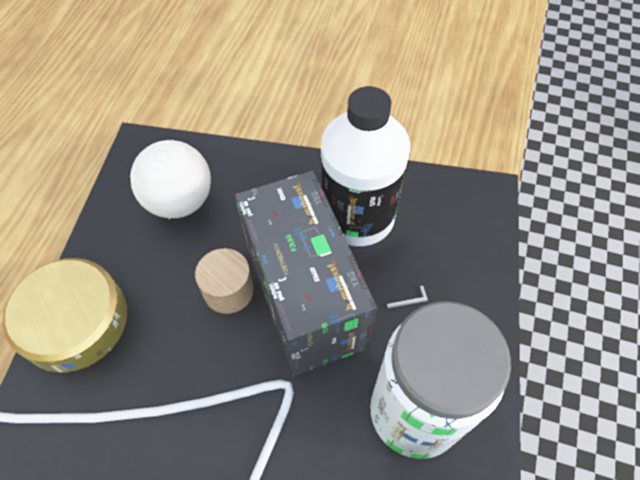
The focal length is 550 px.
Q1. Tell me if the cylinder located at <225, 280> is nearer to the camera than 80 cm.
A1. Yes

Q2. Estimate how far from the lens the ball located at <170, 179> is.
A2. ~44.3 cm

Q3. Can you tell how far the bottle located at <364, 166> is from the camera?
A3. ~39.0 cm

